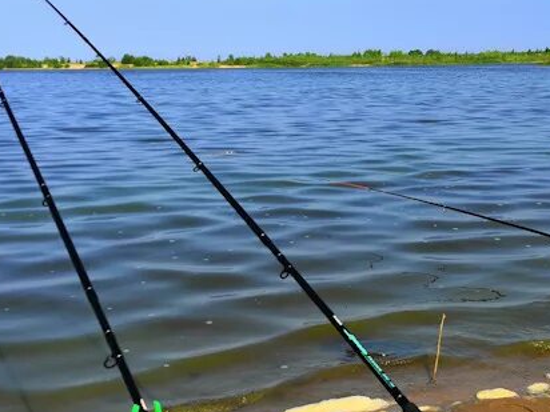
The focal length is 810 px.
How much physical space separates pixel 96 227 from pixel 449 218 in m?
4.97

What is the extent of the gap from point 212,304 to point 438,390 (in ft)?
9.26

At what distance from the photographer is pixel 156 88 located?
162ft

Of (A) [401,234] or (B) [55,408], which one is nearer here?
(B) [55,408]

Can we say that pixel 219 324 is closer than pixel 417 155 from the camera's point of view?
Yes

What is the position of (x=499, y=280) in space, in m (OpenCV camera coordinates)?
(2.42, 0.80, 8.59)

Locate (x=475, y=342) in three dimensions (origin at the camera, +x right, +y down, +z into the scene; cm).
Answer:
(173, 117, 689)

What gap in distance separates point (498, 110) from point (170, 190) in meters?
19.2

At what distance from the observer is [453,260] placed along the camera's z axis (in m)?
9.40

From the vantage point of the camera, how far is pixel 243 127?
2505cm

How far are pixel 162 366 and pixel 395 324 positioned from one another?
2.17 metres

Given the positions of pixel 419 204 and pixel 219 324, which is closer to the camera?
pixel 219 324

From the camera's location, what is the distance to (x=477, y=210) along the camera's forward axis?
11815 millimetres

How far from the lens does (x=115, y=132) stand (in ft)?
78.0

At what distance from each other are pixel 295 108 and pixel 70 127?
9.75 m

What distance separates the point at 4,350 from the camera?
7.03 metres

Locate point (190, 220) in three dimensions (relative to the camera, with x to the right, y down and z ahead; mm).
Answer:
(-1210, 211, 11694)

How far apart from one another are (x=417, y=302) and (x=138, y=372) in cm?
291

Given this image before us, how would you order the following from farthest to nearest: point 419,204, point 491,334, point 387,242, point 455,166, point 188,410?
point 455,166
point 419,204
point 387,242
point 491,334
point 188,410

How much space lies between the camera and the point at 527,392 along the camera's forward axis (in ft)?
19.0

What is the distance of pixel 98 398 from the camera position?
6098 mm

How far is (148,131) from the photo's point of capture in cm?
2404

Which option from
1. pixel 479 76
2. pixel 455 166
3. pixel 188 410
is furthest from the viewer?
pixel 479 76
